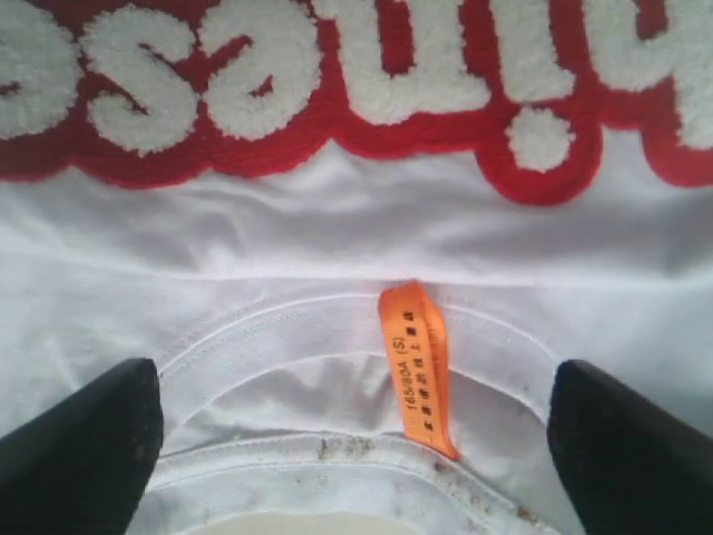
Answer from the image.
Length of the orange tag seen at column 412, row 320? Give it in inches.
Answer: Around 2.1 in
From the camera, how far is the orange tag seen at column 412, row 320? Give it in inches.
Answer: Around 6.4 in
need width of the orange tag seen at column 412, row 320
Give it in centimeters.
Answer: Around 1.7 cm
